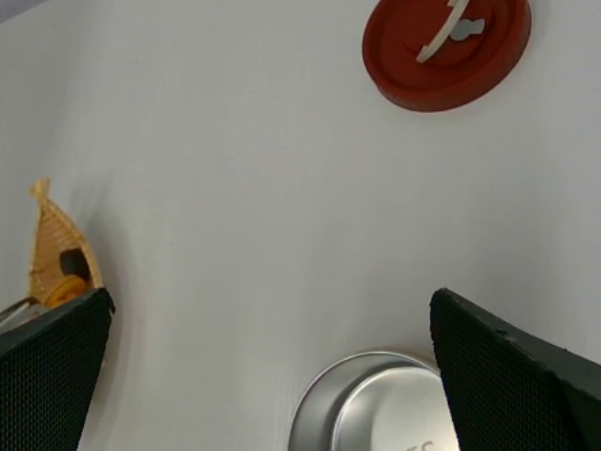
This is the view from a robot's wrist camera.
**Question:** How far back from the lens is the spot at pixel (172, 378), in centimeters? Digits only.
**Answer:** 42.4

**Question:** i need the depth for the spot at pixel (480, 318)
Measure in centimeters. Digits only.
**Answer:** 12.1

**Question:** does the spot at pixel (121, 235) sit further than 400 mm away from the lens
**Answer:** yes

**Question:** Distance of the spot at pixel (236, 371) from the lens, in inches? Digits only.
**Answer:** 15.6

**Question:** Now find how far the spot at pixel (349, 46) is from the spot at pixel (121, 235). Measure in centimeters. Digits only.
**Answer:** 27.5

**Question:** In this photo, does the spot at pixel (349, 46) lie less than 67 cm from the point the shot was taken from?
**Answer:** yes

